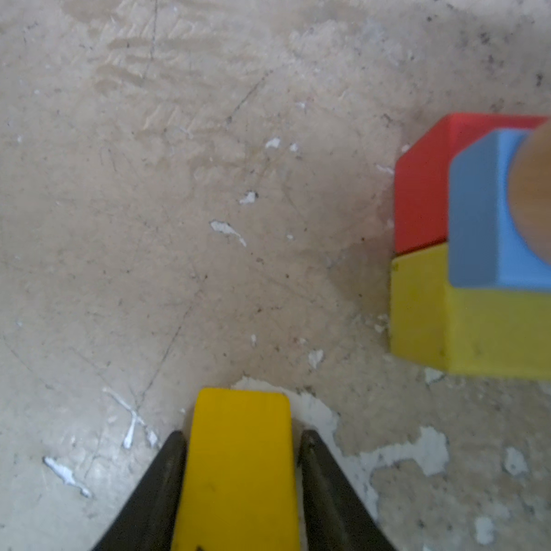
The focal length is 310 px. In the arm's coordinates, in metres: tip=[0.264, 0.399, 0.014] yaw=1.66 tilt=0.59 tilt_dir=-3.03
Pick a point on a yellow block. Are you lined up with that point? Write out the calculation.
Yellow block: at (237, 511)
Spot straight below the gripper: (240, 450)
Gap right in the picture ≈ -0.001 m
Gap up in the picture ≈ -0.007 m
Picture right, in the arm's axes = (cos(yaw), sin(yaw)) = (cos(1.66), sin(1.66)) = (-0.089, 0.996)
Picture up, in the arm's axes = (-sin(yaw), cos(yaw)) = (-0.996, -0.089)
Move = gap right · picture right + gap up · picture up = -0.001 · (-0.089, 0.996) + (-0.007) · (-0.996, -0.089) = (0.007, 0.000) m
New position = tip + move = (0.264, 0.399) + (0.007, 0.000) = (0.271, 0.399) m
Distance to move = √(0.007² + 0.000²) = 0.007 m
Lined up (within 0.02 m)? 0.007 < 0.02, so yes
